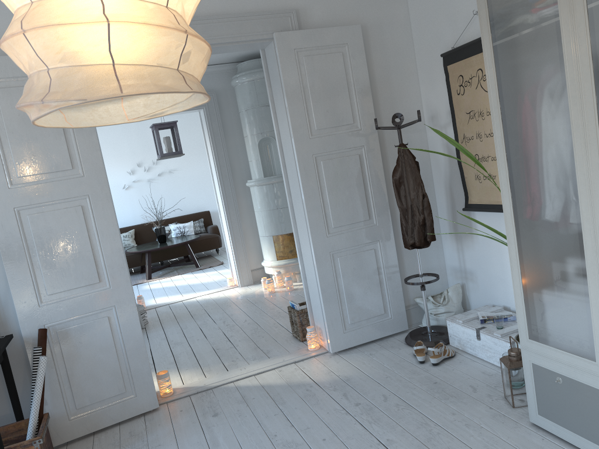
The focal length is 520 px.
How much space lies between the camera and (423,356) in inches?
135

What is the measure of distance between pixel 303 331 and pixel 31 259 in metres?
2.13

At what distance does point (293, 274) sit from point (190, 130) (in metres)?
5.09

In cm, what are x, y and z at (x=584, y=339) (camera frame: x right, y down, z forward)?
(225, 84, 410)

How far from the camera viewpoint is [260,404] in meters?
3.28

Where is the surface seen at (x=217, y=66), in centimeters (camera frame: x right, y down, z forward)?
(-101, -207, 642)

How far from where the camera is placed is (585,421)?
2.21 metres

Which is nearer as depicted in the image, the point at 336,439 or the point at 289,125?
the point at 336,439

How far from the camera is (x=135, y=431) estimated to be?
3231mm

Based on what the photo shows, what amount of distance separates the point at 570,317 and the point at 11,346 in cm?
407

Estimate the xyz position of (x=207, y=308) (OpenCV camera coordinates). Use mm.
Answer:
(-1051, 854, 5953)

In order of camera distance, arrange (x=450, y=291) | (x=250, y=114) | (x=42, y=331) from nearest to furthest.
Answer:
1. (x=42, y=331)
2. (x=450, y=291)
3. (x=250, y=114)

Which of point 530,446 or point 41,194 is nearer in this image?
point 530,446

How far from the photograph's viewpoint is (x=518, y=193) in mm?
4716

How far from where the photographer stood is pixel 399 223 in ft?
13.4

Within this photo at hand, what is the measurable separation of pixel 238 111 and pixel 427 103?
9.95ft

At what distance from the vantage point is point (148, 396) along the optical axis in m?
3.43

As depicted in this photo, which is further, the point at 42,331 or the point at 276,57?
the point at 276,57

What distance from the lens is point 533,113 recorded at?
4.53 m

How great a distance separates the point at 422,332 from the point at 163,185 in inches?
295

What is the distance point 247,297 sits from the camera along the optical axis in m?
6.12

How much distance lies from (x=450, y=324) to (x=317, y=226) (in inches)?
45.4

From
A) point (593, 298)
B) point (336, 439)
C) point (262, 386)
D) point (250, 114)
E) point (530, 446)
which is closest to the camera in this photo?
point (593, 298)
